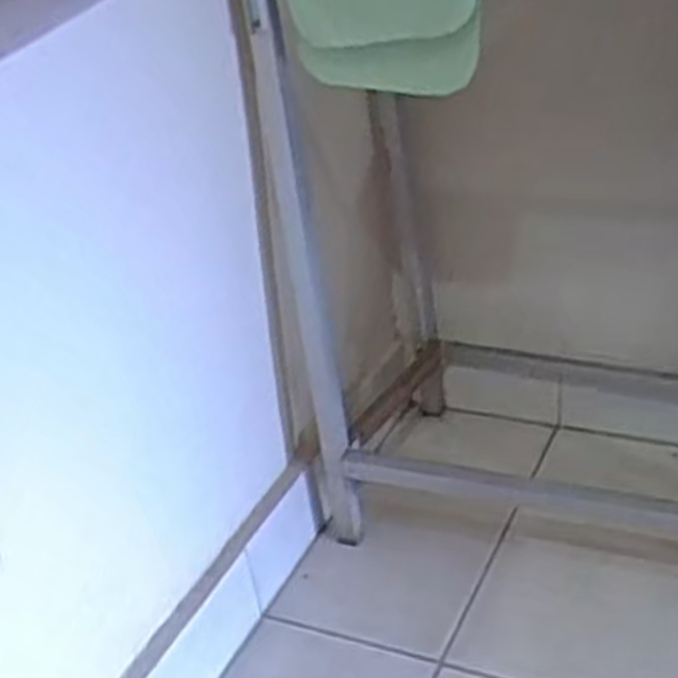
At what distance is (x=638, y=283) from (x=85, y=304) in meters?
0.817

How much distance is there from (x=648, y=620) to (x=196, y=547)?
512 millimetres

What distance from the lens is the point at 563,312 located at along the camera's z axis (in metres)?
1.519

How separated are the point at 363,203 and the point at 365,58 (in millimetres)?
352

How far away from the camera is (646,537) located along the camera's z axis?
4.035 ft

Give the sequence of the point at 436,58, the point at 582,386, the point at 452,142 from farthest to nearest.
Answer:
the point at 582,386, the point at 452,142, the point at 436,58

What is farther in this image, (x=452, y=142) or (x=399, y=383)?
(x=399, y=383)

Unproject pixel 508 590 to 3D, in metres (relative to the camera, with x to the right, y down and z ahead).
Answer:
(0.199, 0.296, 1.205)

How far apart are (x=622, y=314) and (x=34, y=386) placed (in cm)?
89.5

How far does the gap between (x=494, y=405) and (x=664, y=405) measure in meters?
0.242

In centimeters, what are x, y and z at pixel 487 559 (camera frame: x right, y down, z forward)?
(18.0, 26.8, 124.3)

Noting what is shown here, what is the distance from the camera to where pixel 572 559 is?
4.066ft

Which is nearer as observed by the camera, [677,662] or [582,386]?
[677,662]

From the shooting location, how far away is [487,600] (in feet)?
3.926

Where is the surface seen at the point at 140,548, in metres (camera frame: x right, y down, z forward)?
(-0.206, 0.218, 1.046)

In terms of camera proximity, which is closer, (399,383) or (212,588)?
(212,588)

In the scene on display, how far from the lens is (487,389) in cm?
148.7

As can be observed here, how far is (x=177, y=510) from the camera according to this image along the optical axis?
3.580 feet

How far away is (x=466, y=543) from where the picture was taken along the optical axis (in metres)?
1.263

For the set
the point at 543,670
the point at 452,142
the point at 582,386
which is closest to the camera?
the point at 543,670

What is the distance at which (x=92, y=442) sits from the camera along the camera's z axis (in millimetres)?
1016

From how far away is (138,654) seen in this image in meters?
1.011

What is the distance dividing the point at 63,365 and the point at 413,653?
498 mm
